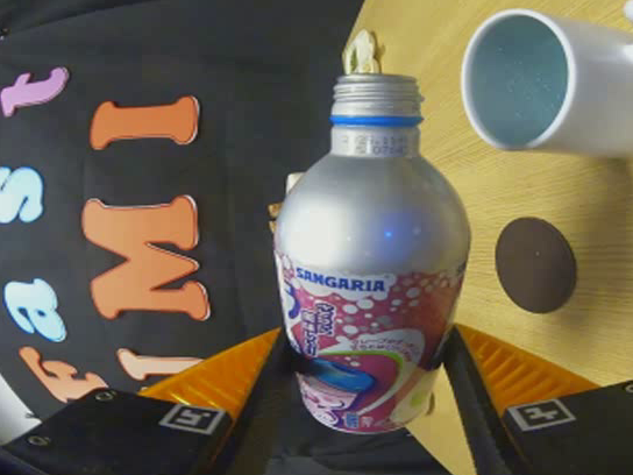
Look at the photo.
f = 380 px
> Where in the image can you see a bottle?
(371, 255)
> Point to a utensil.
not visible
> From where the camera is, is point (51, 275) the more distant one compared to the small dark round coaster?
yes
